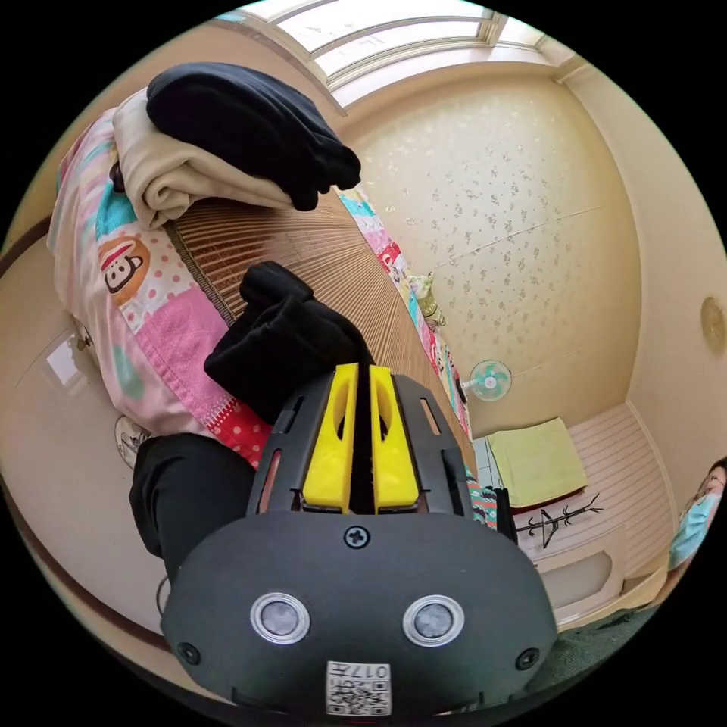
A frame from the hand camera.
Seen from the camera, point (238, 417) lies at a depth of twenty-four centimetres.
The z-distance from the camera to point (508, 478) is two hundred eighteen centimetres.
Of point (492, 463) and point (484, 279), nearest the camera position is point (484, 279).
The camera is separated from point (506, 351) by two hundred thirteen centimetres.
